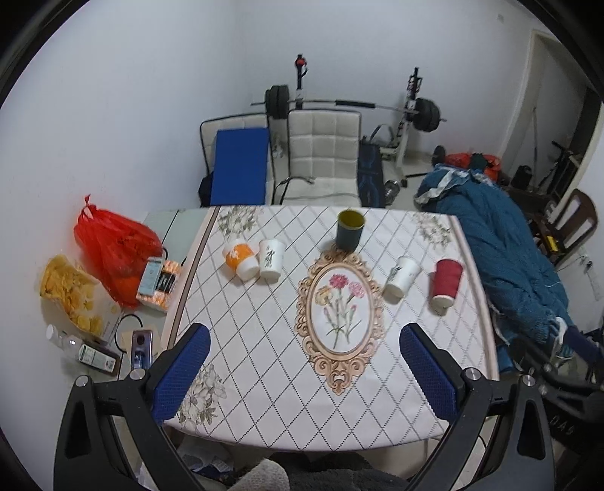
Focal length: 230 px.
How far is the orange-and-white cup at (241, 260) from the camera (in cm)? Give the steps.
Real size ≈ 11.0 cm
Opposite edges: (228, 241), (253, 277)
Apparent size = √((253 − 228)² + (277 − 241)²) = 44 px
Distance = focal length × real size / apparent size = 230 × 11.0 / 44 = 57.5 cm
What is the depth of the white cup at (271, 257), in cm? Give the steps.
Real size ≈ 10.0 cm
Opposite edges: (270, 279), (272, 239)
Apparent size = √((272 − 270)² + (279 − 239)²) = 40 px
Distance = focal length × real size / apparent size = 230 × 10.0 / 40 = 57.5 cm
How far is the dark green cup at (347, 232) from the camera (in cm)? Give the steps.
Real size ≈ 11.0 cm
Opposite edges: (342, 250), (354, 210)
Apparent size = √((354 − 342)² + (250 − 210)²) = 42 px
Distance = focal length × real size / apparent size = 230 × 11.0 / 42 = 60.2 cm
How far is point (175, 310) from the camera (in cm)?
53.1
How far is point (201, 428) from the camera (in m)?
0.36
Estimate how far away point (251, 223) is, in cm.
70.1
